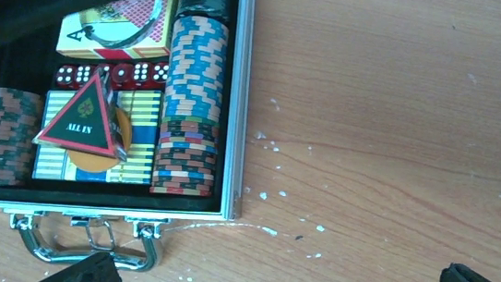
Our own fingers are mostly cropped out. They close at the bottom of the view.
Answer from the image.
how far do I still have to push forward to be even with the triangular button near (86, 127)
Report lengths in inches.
5.8 in
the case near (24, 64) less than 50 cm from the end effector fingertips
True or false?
True
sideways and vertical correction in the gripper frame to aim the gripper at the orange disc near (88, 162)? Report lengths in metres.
0.132 m to the left, 0.046 m down
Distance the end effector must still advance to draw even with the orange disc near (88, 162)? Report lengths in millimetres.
140 mm
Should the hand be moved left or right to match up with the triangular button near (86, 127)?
Left
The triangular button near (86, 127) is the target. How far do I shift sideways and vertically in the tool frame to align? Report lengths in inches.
5.1 in to the left, 0.9 in down
